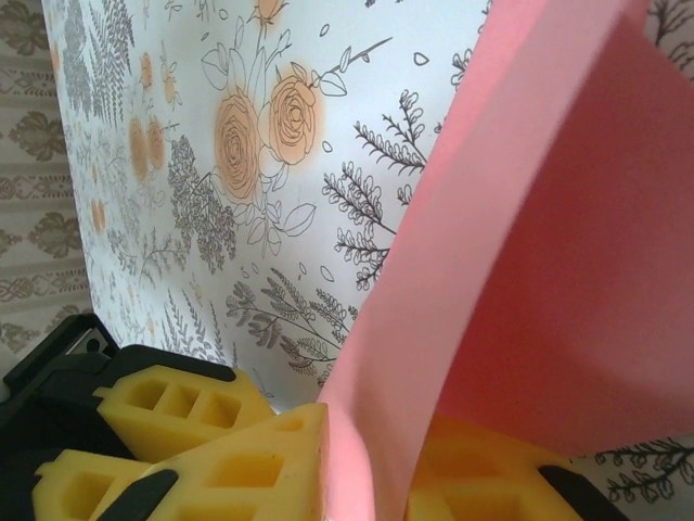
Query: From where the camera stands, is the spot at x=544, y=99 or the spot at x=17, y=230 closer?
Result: That would be the spot at x=544, y=99.
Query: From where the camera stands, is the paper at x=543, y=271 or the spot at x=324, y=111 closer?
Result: That would be the paper at x=543, y=271.
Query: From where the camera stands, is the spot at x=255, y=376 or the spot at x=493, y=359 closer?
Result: That would be the spot at x=493, y=359.
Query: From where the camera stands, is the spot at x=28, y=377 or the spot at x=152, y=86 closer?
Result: That would be the spot at x=28, y=377.
